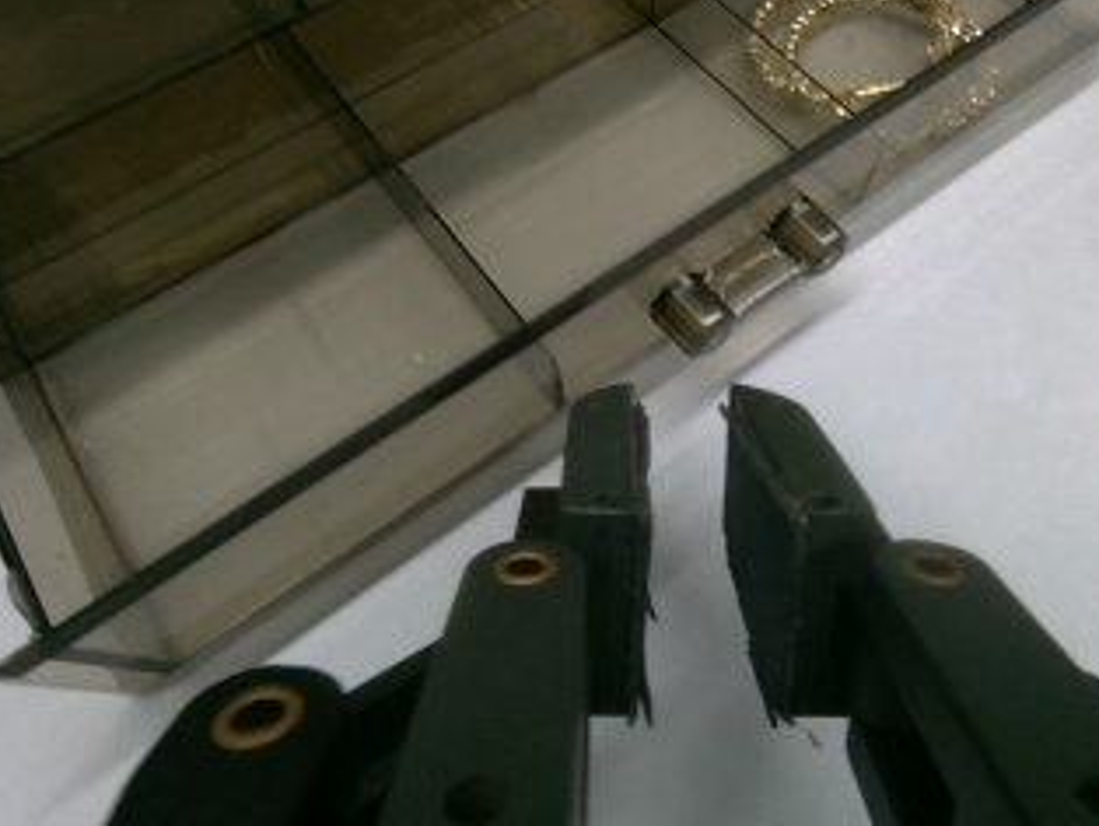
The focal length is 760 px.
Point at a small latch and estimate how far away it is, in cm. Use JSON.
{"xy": [708, 295], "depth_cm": 12.2}
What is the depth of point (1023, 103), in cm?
16.2
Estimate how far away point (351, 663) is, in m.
0.117
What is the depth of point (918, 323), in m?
0.140
